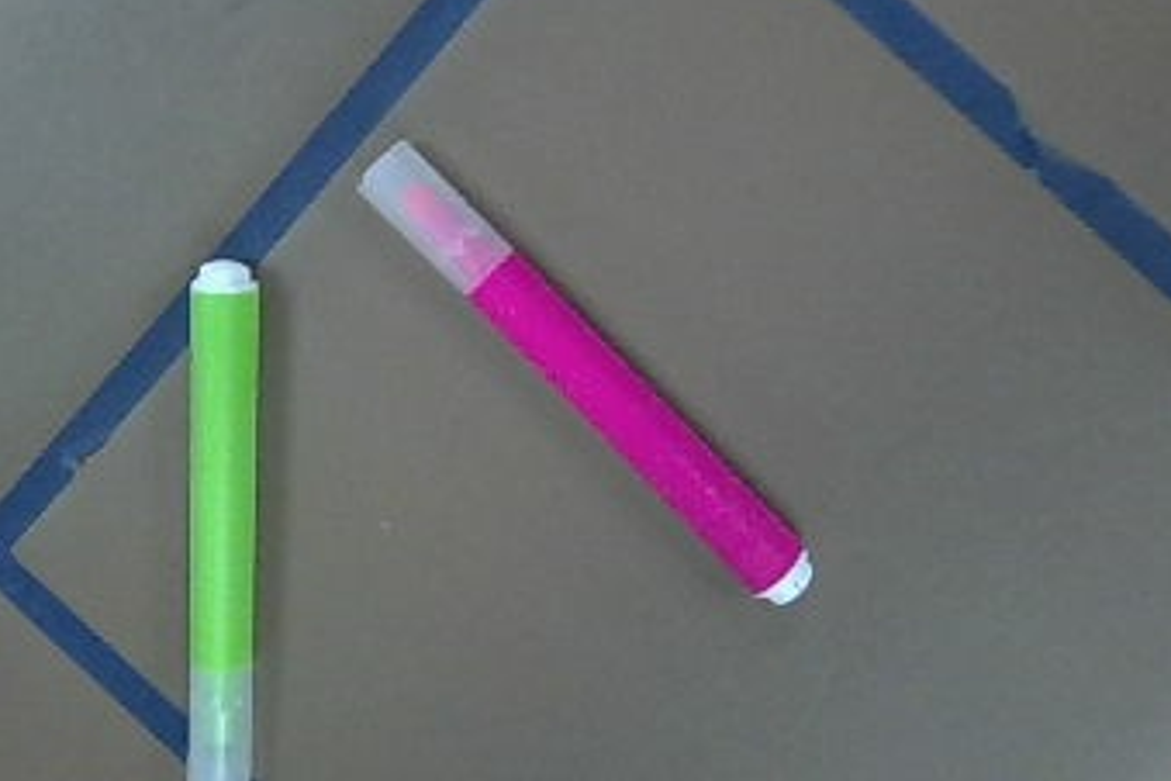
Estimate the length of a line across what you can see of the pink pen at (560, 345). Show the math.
Physical span ≈ 13.3 cm
Opposite edges: (378, 160), (800, 588)
Span in pixels = √((800 - 378)² + (588 - 160)²) = 601 px
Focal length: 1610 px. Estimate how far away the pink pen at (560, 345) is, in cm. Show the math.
Distance = focal length · physical span / span in pixels = 1610 · 13.3 / 601 = 35.6 cm
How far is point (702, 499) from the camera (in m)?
0.354
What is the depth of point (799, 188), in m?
0.348
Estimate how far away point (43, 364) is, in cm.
39.3
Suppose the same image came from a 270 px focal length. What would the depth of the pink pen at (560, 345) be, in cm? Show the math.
Distance = focal length · physical span / span in pixels = 270 · 13.3 / 601 = 6.0 cm
